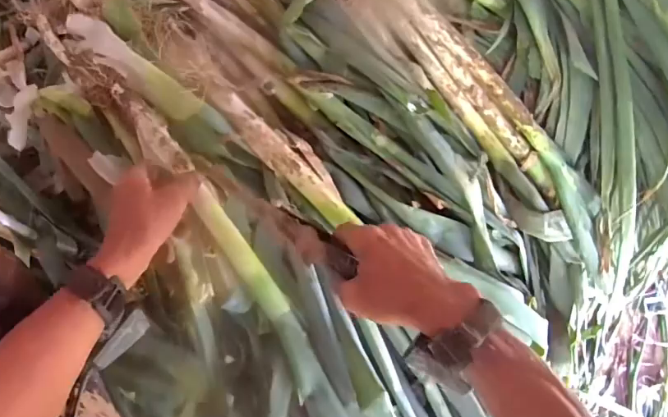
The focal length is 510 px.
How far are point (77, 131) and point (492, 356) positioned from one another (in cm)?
49.8

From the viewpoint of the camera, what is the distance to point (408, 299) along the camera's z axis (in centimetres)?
40.9

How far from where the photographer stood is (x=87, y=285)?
0.356 meters

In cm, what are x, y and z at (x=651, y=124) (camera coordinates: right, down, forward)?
(46.3, -12.1, 61.2)

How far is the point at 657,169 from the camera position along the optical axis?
63.7 centimetres

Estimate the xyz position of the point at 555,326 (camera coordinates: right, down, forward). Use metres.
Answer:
(0.308, 0.151, 0.627)

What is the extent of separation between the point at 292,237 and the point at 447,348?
0.186 meters

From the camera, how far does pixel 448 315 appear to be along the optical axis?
389mm

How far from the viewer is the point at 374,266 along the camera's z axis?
1.447 ft

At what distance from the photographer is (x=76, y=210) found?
2.534ft

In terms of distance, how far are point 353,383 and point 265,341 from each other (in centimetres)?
10.1

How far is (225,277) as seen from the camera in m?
0.512

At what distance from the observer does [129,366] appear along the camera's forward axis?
71.0 cm

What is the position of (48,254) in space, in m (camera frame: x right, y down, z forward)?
(-0.445, 0.072, 0.702)

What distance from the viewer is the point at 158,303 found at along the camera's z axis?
79.2cm

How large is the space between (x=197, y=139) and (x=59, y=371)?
307 mm
